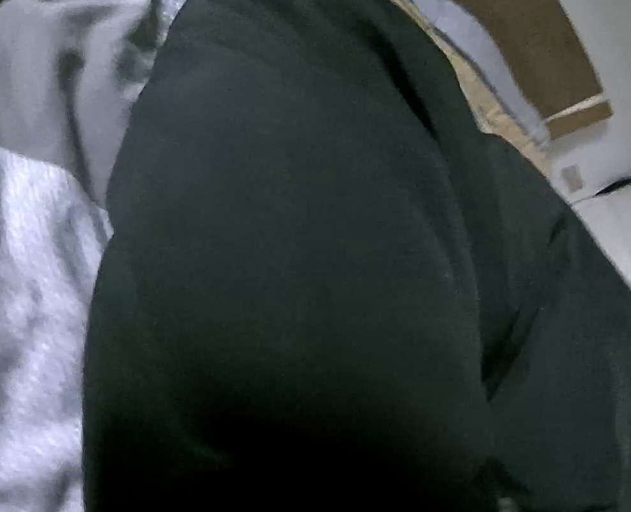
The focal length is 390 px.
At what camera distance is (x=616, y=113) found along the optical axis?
128.9cm

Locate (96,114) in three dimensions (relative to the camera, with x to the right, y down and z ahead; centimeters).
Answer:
(-9.8, -6.8, 14.9)

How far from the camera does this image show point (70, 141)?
135 millimetres

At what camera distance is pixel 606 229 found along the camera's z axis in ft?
5.007

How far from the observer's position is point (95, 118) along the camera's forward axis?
148mm

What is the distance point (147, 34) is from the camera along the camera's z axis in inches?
7.50

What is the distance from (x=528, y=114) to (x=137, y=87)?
130.6 centimetres

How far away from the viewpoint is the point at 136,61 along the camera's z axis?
17.9cm

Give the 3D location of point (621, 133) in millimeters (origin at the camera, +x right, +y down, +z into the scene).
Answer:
(1363, -656, 1348)

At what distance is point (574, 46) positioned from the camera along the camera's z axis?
1116mm

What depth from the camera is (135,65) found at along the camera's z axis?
178 mm

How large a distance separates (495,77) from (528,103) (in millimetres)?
199

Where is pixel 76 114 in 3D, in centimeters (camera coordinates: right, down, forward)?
(-10.4, -6.7, 14.1)

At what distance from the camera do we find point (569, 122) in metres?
1.342

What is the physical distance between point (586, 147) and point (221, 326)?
1949mm
